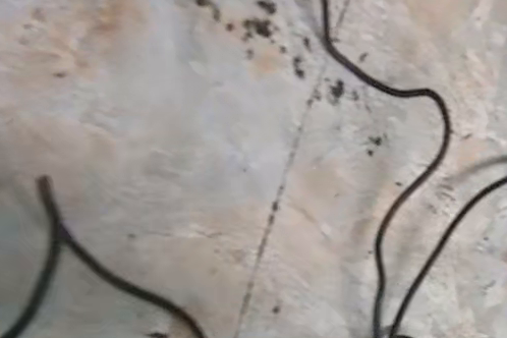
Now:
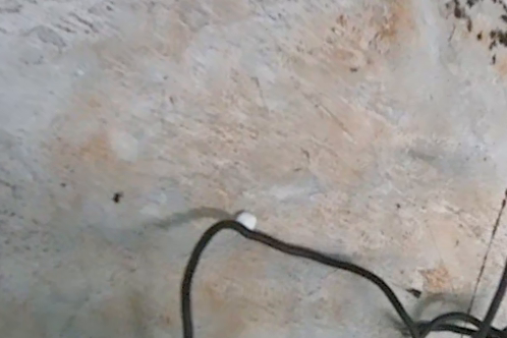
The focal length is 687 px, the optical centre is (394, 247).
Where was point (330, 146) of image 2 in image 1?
[31, 171]
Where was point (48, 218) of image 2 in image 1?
out of view
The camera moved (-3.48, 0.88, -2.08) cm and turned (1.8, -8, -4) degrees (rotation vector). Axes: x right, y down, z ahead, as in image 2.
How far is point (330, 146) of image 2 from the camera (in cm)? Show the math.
Match in image 1: (31, 171)
Lens distortion: small, but non-square pixels can throw off triangulation
Estimated depth: about 16.2 cm
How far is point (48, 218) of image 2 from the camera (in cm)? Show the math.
Match in image 1: out of view, so can't triangulate
Estimated depth: about 13.6 cm
